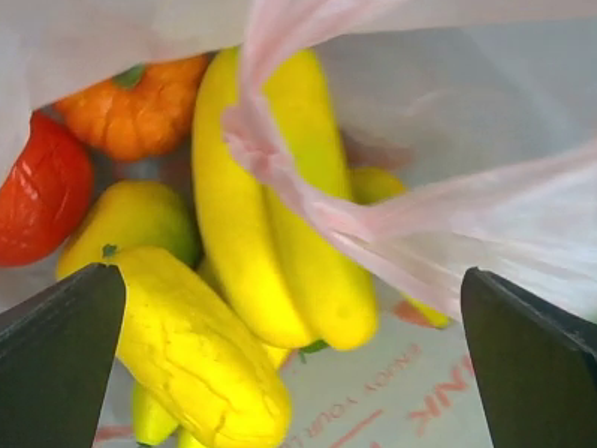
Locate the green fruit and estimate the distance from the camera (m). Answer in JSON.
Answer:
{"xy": [132, 222], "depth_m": 0.278}

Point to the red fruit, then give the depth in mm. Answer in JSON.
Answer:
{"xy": [27, 191], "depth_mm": 275}

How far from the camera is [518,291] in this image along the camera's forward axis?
12.1cm

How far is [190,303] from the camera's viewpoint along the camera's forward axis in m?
0.24

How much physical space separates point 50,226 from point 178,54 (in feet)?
0.35

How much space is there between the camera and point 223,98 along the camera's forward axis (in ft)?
0.88

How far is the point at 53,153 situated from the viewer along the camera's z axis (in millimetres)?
282

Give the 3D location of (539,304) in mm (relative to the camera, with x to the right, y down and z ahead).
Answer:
(46, 15, 112)

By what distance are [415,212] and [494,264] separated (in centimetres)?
2.6

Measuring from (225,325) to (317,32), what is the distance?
0.491 feet

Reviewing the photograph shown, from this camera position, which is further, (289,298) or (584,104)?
(584,104)

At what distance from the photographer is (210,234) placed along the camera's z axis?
0.867ft

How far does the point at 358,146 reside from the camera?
331mm

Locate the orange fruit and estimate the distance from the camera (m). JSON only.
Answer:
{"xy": [132, 110], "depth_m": 0.281}

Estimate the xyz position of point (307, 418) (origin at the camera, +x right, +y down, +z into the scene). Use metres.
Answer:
(0.005, 0.105, 0.320)

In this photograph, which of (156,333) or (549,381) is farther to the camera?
(156,333)

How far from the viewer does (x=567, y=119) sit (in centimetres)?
34.0

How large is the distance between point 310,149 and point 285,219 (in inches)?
1.23

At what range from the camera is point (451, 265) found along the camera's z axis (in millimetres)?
162
